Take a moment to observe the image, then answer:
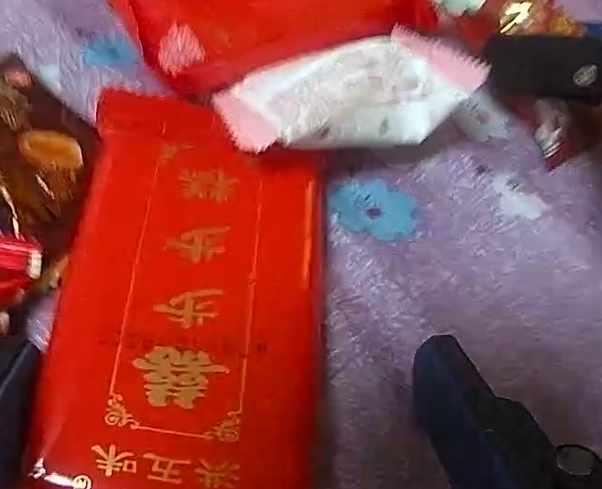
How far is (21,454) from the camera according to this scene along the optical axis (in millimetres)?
92

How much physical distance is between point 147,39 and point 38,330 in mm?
87

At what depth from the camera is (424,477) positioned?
11.3 cm

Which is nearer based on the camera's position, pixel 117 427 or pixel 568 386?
pixel 117 427

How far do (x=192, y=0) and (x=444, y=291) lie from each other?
11.1cm

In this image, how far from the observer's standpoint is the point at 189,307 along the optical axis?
11.2 centimetres

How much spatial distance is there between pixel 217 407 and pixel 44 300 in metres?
0.050

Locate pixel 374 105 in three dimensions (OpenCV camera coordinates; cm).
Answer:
(1.8, -3.3, 13.5)

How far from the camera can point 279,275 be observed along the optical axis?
12.0 cm

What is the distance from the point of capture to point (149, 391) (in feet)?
0.334

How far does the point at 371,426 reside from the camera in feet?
0.388

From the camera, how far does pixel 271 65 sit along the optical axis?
0.155 metres

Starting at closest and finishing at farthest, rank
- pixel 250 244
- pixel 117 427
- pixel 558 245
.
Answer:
pixel 117 427, pixel 250 244, pixel 558 245

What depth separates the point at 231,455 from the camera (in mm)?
99

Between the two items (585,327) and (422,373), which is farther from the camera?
(585,327)

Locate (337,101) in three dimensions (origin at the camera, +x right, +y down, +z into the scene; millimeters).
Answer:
(9, -33, 133)

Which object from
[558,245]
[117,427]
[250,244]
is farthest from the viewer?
[558,245]

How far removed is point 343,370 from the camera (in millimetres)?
124

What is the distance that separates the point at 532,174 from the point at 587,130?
0.090ft

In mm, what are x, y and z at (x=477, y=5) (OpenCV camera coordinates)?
(56, -71, 160)

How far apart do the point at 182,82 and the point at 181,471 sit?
10.1 centimetres

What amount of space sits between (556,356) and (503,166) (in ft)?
0.189

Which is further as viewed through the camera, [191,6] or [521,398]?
[191,6]
